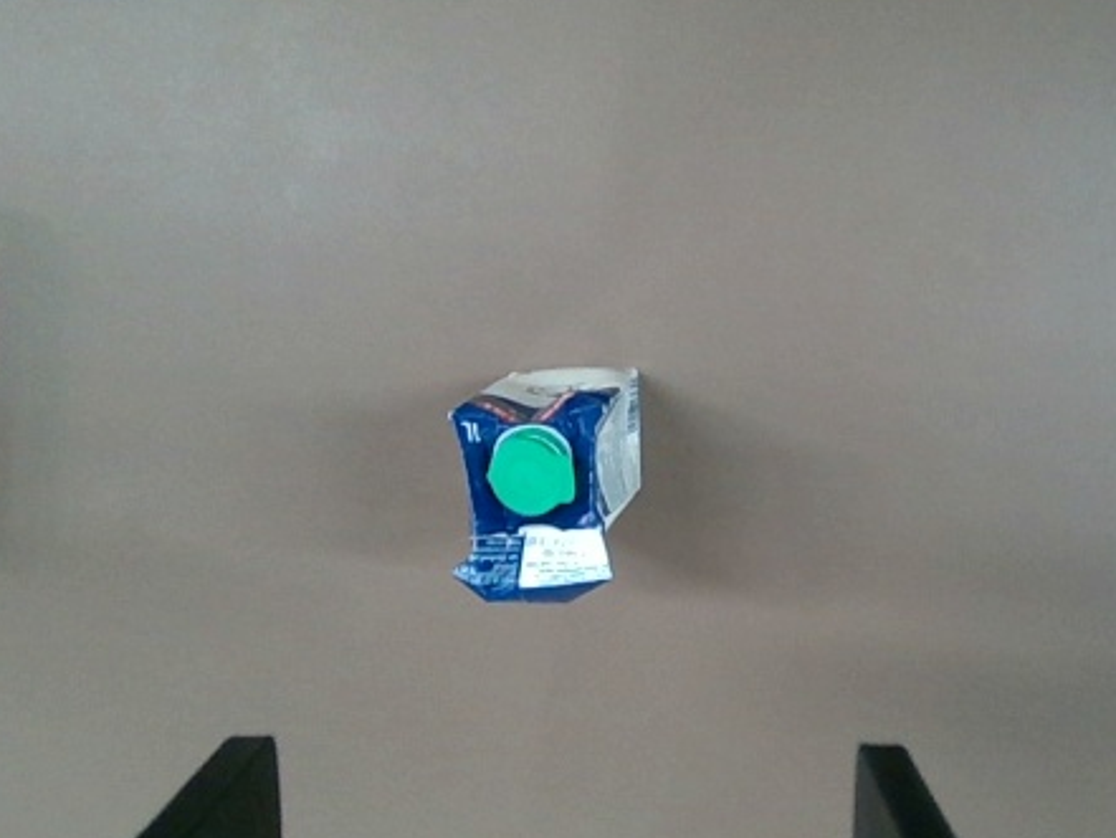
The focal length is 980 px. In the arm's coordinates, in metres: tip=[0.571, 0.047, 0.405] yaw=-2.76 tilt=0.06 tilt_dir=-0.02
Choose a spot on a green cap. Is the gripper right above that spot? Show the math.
Green cap: at (530, 469)
Going straight down, the gripper lands at: (657, 450)
Error right in the picture ≈ -0.041 m
Error up in the picture ≈ 0.020 m
Picture right, in the arm's axes = (cos(yaw), sin(yaw)) = (cos(-2.76), sin(-2.76)) = (-0.928, -0.372)
Picture up, in the arm's axes = (-sin(yaw), cos(yaw)) = (0.372, -0.928)
Move = error right × picture right + error up × picture up = -0.041 × (-0.928, -0.372) + 0.020 × (0.372, -0.928) = (0.045, -0.003) m
Goal = tip + move = (0.571, 0.047) + (0.045, -0.003) = (0.616, 0.044) m
Distance to move = √(0.045² + (-0.003)²) = 0.045 m
Lined up (within 0.02 m)? 0.045 ≥ 0.02, so no
